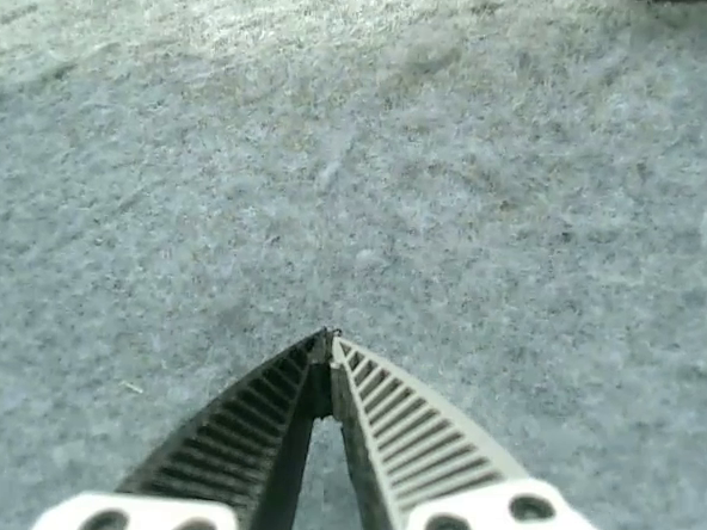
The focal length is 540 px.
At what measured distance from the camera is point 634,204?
147 millimetres

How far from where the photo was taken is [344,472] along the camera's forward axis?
5.36 inches

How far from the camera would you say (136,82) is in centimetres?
16.4

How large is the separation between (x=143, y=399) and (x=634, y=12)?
0.584ft

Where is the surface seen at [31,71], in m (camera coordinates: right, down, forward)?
(-0.099, -0.060, 0.167)

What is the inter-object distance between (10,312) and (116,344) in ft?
0.106

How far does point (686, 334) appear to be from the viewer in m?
0.139

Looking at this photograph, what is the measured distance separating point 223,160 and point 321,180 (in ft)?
0.096

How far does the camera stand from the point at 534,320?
0.465 ft

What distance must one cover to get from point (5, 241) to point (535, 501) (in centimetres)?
15.3

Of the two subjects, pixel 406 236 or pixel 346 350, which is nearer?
pixel 346 350

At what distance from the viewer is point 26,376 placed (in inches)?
5.77

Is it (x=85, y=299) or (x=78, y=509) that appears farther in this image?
(x=85, y=299)

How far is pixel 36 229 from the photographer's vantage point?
155 millimetres

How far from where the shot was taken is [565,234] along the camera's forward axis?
0.146 m

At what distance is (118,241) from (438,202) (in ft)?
0.297

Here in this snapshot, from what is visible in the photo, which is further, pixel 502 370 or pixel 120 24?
pixel 120 24

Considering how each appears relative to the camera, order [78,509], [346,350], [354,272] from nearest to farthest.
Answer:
[78,509], [346,350], [354,272]

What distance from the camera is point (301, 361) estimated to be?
0.121 m

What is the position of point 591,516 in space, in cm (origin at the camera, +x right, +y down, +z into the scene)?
(5.8, 6.1, 13.1)

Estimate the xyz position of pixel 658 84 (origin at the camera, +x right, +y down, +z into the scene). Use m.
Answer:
(0.088, -0.052, 0.154)

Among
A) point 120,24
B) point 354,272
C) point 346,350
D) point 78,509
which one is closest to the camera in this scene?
point 78,509

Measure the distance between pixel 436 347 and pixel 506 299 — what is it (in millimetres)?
23
